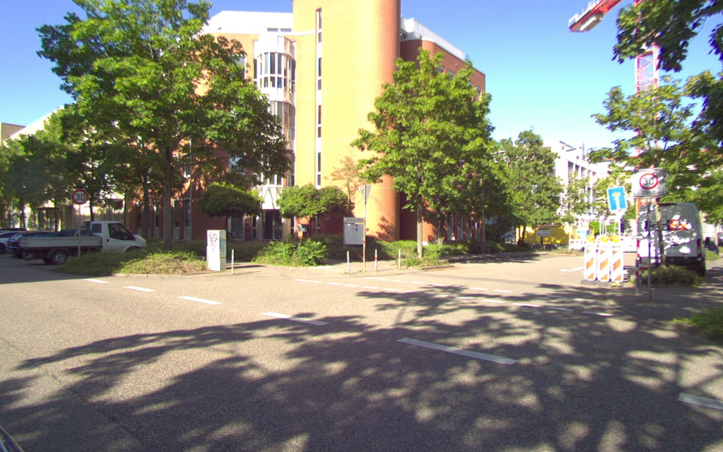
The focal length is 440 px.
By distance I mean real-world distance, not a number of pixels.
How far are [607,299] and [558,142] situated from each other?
71.9 m

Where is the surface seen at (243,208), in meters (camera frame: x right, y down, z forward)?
(-7.48, -1.07, 27.30)

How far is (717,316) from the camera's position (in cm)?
689

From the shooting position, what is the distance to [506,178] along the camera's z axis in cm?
2645

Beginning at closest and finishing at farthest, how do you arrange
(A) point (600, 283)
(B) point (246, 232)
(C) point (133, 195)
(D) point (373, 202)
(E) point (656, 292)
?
1. (E) point (656, 292)
2. (A) point (600, 283)
3. (D) point (373, 202)
4. (B) point (246, 232)
5. (C) point (133, 195)

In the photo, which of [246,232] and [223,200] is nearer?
[223,200]

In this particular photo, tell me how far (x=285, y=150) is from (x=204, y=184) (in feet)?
56.7

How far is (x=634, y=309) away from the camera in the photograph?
903 cm

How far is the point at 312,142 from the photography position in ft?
108

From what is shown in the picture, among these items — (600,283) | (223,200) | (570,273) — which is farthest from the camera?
(223,200)

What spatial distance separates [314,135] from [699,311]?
91.8 ft

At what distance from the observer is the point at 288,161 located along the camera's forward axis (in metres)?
17.9

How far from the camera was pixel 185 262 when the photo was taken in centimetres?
1624

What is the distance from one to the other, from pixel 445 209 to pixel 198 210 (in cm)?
1839

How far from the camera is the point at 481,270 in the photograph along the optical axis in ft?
61.4

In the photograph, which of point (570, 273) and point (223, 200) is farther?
point (223, 200)

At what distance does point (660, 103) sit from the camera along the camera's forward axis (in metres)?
14.4

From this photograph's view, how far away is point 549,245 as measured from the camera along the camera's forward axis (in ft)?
149

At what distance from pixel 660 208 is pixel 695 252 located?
183 centimetres

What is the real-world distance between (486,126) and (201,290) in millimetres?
15124

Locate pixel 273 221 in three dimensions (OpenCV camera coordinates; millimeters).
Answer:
(-6707, -344, 32857)

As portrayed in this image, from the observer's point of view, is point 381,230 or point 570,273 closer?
point 570,273

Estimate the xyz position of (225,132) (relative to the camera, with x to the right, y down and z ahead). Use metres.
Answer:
(-4.67, -3.12, 14.74)
